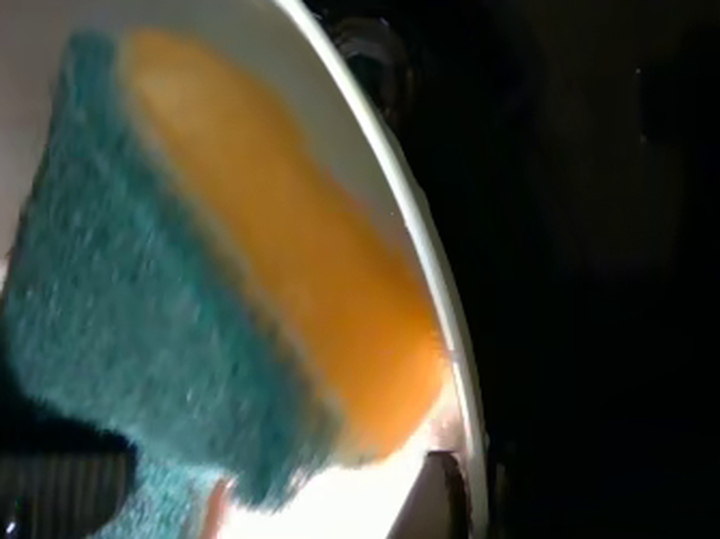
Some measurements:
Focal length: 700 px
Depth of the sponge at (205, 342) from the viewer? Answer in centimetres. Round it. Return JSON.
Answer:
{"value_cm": 8}
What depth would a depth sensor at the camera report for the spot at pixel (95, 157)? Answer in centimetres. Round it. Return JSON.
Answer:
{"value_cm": 8}
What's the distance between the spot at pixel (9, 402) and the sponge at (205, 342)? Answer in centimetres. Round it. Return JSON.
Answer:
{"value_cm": 3}
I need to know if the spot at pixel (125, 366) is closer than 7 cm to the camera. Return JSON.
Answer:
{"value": false}
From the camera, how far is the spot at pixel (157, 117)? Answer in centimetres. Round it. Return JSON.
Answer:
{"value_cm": 8}
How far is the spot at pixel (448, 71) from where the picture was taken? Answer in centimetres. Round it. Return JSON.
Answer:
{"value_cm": 9}
